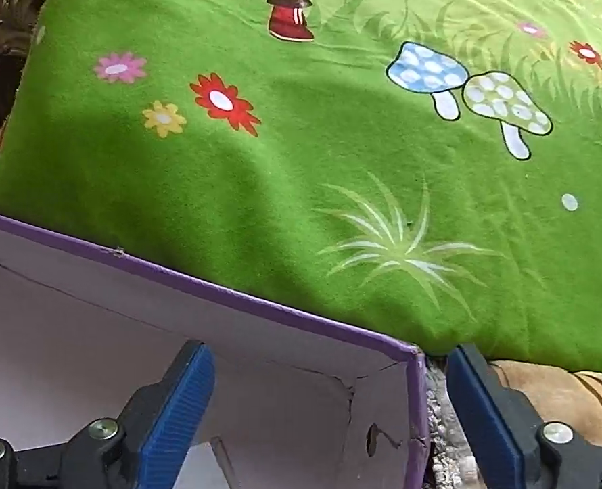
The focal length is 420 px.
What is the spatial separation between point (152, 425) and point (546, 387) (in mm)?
132

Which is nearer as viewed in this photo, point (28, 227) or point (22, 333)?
point (28, 227)

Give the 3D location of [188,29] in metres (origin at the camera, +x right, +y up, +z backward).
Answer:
(-0.055, 0.102, -0.176)

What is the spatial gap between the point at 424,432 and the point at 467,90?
17.8 cm

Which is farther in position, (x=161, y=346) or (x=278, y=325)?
(x=161, y=346)

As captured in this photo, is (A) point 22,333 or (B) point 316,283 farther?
(A) point 22,333

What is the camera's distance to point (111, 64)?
0.513ft

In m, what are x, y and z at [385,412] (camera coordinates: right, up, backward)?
(0.031, -0.064, -0.147)

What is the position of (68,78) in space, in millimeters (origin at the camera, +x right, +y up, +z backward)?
(-103, 71, -152)

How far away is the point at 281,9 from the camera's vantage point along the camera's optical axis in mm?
224

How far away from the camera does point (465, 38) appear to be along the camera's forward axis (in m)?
0.231

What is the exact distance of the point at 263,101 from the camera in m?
0.189

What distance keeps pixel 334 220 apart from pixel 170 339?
0.317 feet

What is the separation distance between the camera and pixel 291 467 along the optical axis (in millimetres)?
168

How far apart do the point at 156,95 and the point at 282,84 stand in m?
0.066

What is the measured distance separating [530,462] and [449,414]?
0.262 feet

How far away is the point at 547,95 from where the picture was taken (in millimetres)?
216

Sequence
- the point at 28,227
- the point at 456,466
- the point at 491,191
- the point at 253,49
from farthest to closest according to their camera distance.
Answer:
the point at 253,49, the point at 491,191, the point at 28,227, the point at 456,466

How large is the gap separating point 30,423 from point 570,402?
23.6cm

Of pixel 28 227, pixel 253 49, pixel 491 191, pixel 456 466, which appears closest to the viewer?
pixel 456 466

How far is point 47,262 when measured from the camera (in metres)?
0.165

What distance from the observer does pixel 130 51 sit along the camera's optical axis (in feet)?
0.525

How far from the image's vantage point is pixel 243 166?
16.2 centimetres
